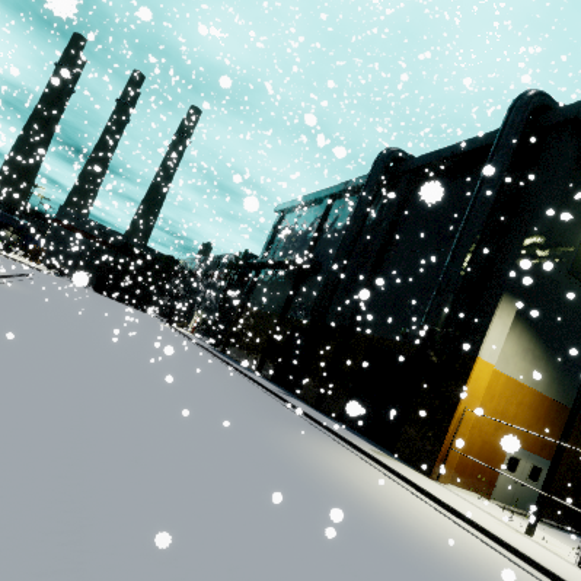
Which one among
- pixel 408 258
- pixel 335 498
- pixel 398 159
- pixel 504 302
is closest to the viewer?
pixel 335 498

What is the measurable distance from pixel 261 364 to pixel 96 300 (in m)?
21.5

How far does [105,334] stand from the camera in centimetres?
2179

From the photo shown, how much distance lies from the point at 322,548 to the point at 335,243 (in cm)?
2849

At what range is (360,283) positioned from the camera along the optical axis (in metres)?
27.7

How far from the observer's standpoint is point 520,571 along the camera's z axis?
33.3 feet

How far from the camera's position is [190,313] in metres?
64.4

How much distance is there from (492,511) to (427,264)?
12.1 metres

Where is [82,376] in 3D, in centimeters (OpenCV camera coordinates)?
(-504, 211, 1112)

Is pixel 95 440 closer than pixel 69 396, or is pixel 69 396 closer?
pixel 95 440

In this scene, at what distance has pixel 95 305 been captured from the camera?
3951cm

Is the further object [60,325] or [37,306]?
[37,306]

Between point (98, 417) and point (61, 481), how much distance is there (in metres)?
3.26

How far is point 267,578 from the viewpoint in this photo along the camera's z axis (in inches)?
198

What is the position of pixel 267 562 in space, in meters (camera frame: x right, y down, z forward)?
(-0.28, 3.29, 5.40)

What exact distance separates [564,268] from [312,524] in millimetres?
17636

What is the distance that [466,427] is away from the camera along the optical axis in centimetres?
1764

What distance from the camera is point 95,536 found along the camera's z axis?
175 inches

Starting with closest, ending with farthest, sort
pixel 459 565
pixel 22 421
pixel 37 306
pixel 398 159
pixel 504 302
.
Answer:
pixel 22 421 → pixel 459 565 → pixel 504 302 → pixel 37 306 → pixel 398 159

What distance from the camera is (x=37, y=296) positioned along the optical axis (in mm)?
25899

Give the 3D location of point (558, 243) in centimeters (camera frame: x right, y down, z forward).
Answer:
(1129, -189, 1987)

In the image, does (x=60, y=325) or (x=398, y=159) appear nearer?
(x=60, y=325)

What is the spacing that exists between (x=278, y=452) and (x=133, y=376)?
5164 mm
